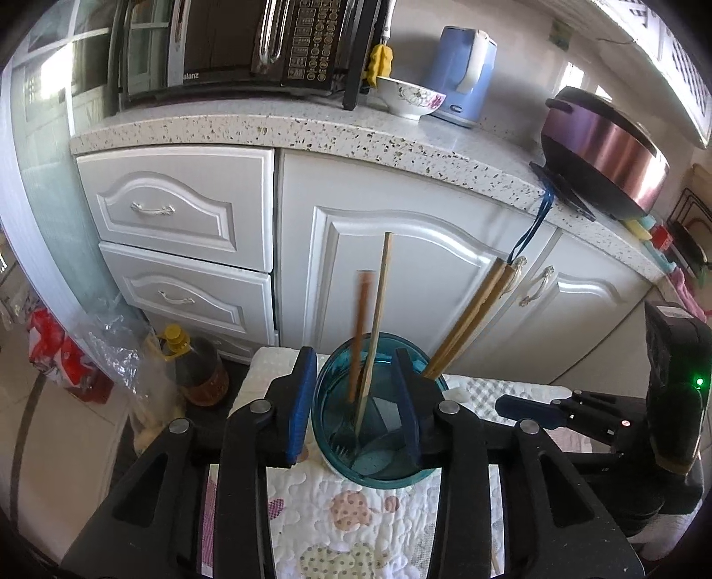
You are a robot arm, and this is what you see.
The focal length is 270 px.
farther from viewpoint pixel 309,316 vs pixel 142,130	Pixel 309,316.
measured depth of pixel 212,213	15 inches.
straight-line distance pixel 142,130 to pixel 471,132	25 inches.
pixel 471,132 distance from viewpoint	19 inches.
Euclidean distance pixel 446,360 to pixel 212,213	15 inches.
depth of pixel 358,256	18 inches.
